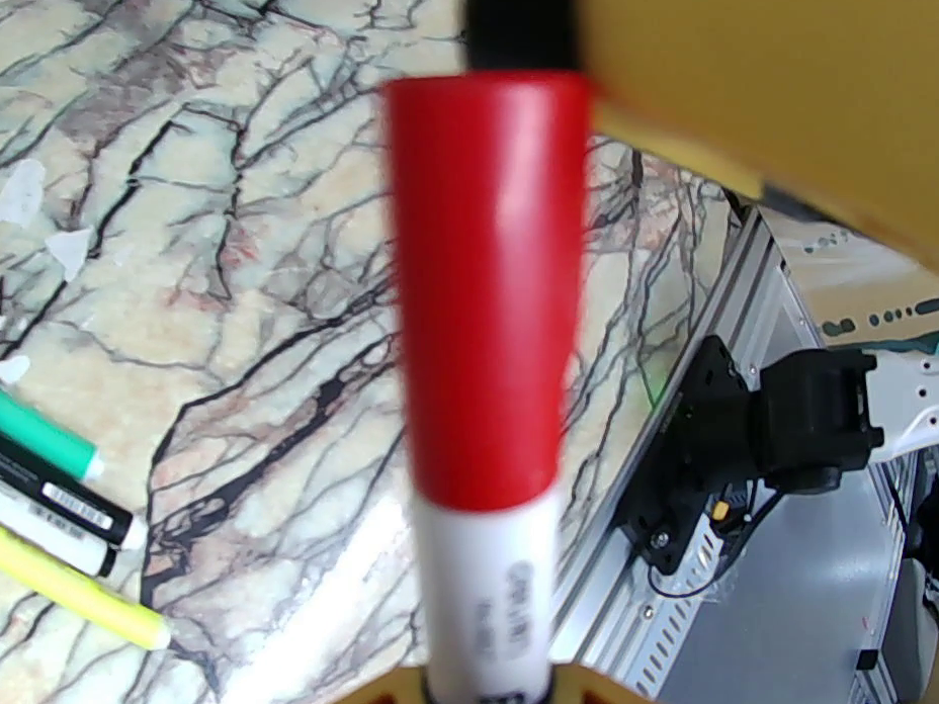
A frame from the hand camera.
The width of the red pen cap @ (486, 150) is 1.4 centimetres.
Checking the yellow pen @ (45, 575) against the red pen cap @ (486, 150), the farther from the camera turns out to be the yellow pen.
